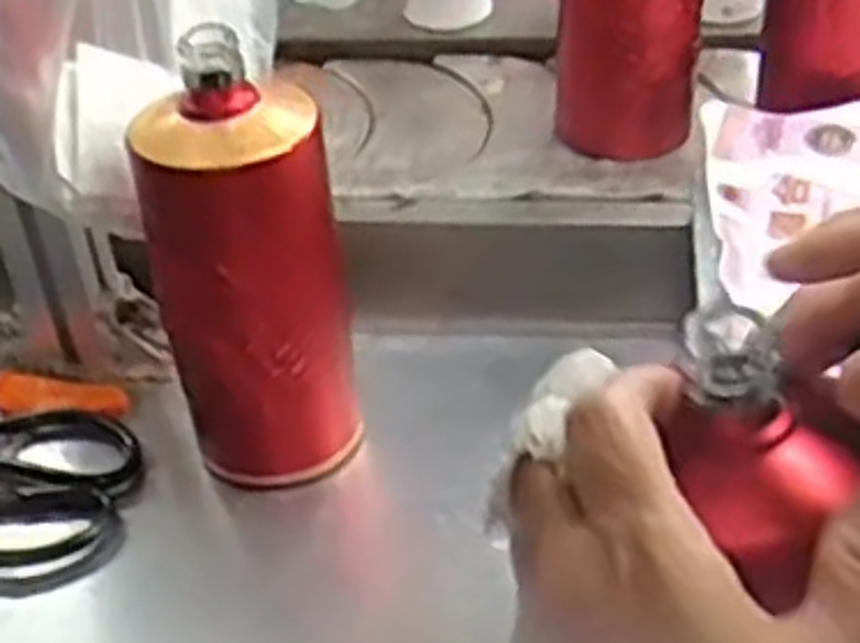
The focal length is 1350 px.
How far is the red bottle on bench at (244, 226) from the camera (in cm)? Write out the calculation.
Edge pixels: (205, 23), (293, 485)
Real size ≈ 21.1 cm
Apparent size = sqrt((293 - 205)^2 + (485 - 23)^2) = 470 px
Depth = focal length * real size / apparent size = 1350 * 21.1 / 470 = 60.6 cm
